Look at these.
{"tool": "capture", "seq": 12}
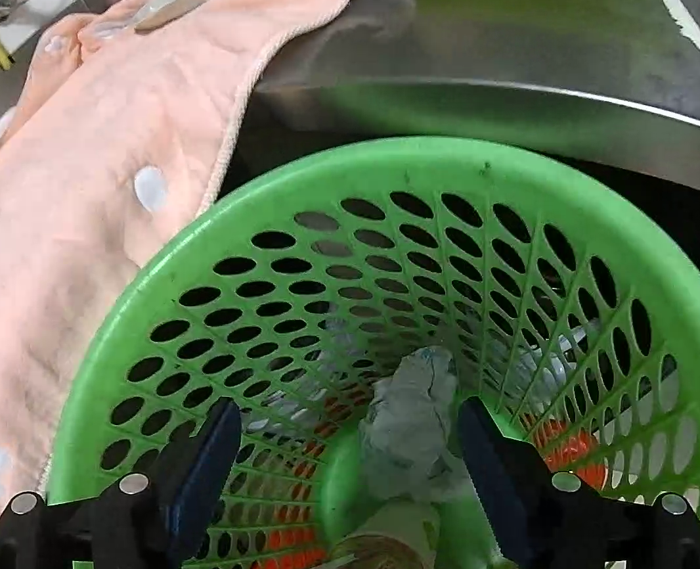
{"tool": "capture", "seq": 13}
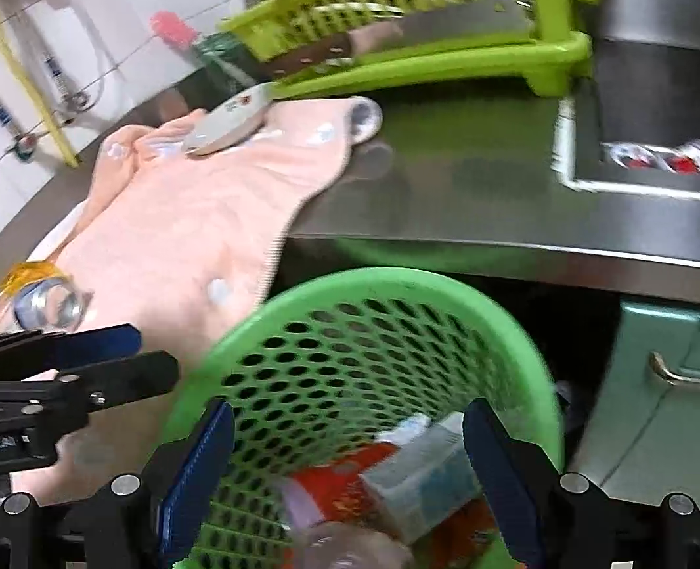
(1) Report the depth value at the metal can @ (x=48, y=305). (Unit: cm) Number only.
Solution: 33.3
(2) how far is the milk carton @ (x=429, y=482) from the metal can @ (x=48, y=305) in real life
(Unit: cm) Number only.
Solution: 39.9
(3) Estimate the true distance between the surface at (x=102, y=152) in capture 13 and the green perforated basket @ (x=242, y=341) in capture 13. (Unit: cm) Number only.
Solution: 60.2
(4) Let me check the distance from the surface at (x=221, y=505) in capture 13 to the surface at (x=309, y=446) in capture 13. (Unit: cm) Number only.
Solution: 12.7
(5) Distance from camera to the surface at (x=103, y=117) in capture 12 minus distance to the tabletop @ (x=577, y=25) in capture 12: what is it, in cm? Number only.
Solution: 8.6
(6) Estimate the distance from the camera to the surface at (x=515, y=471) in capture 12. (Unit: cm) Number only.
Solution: 7.8
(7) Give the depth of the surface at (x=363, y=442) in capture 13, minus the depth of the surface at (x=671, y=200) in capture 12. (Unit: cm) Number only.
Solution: 30.2
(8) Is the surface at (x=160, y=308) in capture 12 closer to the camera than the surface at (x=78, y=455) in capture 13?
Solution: Yes.
